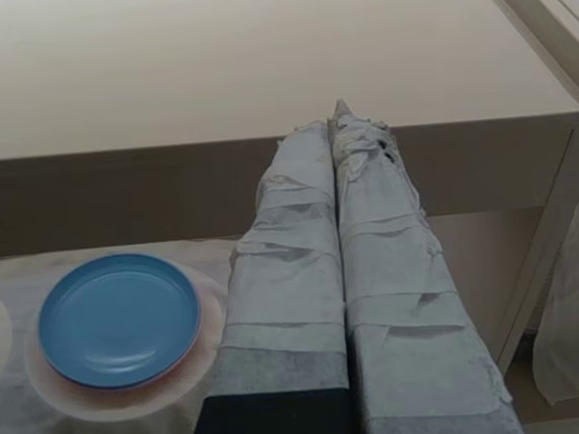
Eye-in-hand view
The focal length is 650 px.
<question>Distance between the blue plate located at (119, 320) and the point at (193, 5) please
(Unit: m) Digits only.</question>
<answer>0.418</answer>
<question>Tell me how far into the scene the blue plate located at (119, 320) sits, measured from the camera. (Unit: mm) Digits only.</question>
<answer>785</answer>
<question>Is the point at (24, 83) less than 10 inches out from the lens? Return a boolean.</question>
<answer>False</answer>
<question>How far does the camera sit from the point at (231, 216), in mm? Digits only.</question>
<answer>449</answer>
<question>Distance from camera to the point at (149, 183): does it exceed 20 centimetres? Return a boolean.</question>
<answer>True</answer>
